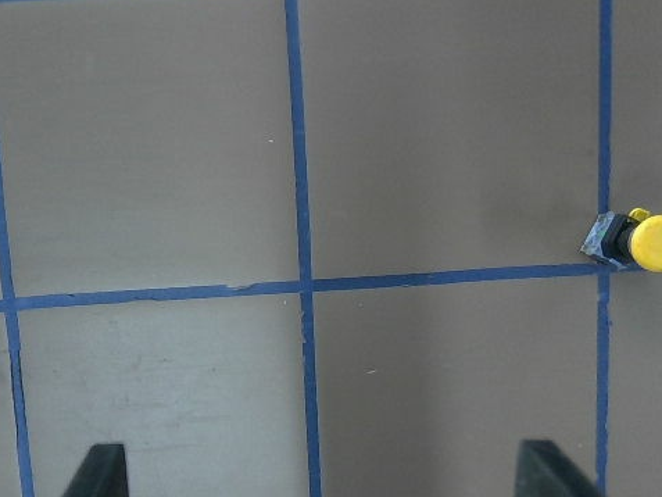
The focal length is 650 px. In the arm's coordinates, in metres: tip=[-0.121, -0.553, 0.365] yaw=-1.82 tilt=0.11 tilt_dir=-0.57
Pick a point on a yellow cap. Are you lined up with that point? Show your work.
Yellow cap: at (659, 239)
Spot straight below the gripper: (284, 297)
Offset right in the image ≈ 0.254 m
Offset up in the image ≈ 0.045 m
Image right, in the arm's axes = (cos(yaw), sin(yaw)) = (cos(-1.82), sin(-1.82)) = (-0.247, -0.969)
Image up, in the arm's axes = (-sin(yaw), cos(yaw)) = (0.969, -0.247)
Move = offset right × image right + offset up × image up = 0.254 × (-0.247, -0.969) + 0.045 × (0.969, -0.247) = (-0.019, -0.257) m
Goal = tip + move = (-0.121, -0.553) + (-0.019, -0.257) = (-0.140, -0.810) m
Length of the move = √((-0.019)² + (-0.257)²) = 0.258 m
Lined up (within 0.02 m)? 0.258 ≥ 0.02, so no
